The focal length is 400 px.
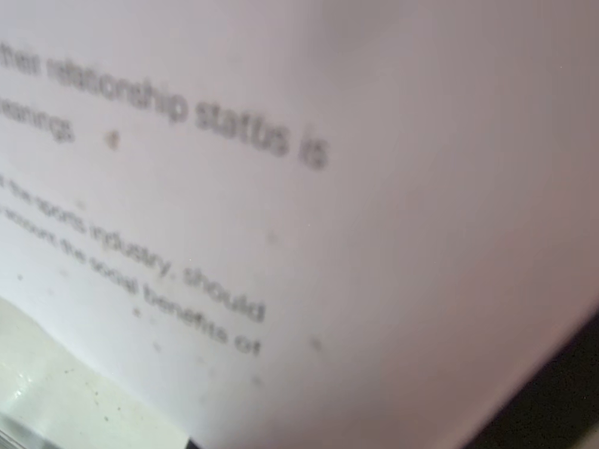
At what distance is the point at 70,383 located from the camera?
0.408 ft

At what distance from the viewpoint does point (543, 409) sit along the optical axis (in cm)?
6.1

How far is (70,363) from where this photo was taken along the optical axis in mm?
110

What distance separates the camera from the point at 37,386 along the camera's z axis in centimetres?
14.7

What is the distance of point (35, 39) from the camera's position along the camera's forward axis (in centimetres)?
4.4

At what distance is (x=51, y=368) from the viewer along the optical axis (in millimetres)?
123

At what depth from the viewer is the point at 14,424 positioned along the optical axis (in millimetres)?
205

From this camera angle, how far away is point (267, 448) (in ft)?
0.26

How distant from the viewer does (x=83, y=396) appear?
127 millimetres
